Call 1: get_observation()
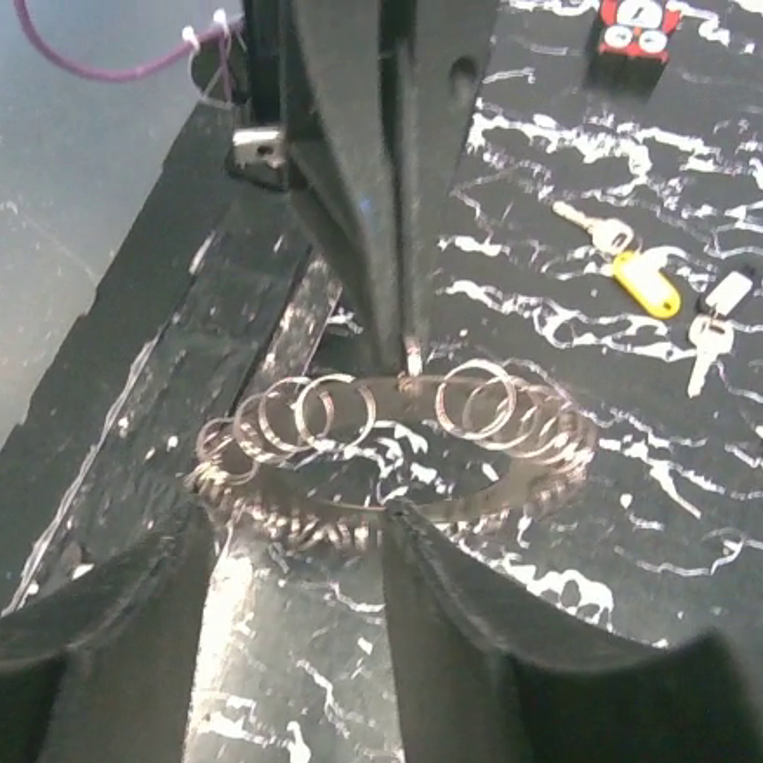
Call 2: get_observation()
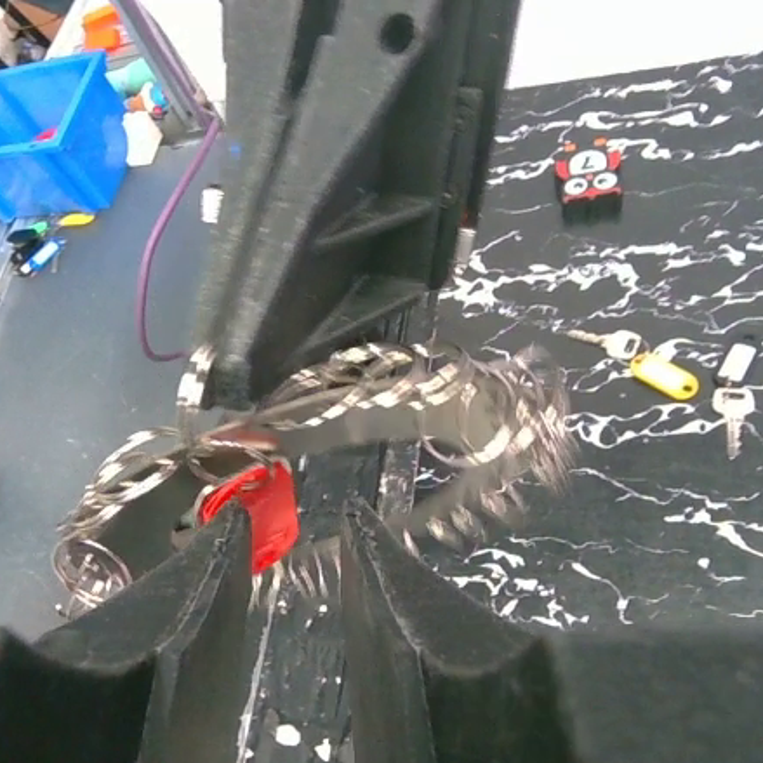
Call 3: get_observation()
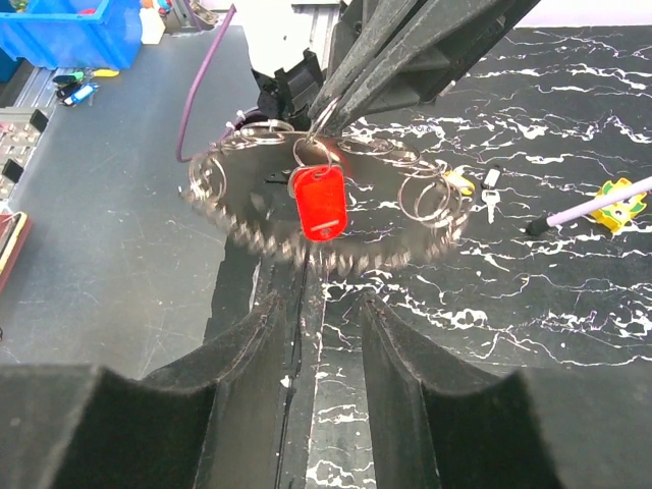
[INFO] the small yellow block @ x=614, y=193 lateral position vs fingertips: 0.327 m to the right
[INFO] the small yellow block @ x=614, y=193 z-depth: 0.446 m
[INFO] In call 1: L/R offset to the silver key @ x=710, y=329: 0.246 m to the right
